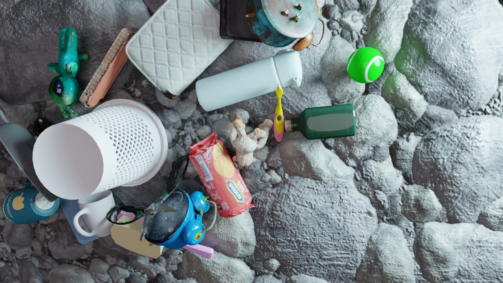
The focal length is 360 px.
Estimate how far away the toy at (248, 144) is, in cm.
73.0
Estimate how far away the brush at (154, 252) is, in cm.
78.8
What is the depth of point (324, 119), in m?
0.665
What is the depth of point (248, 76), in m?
0.669
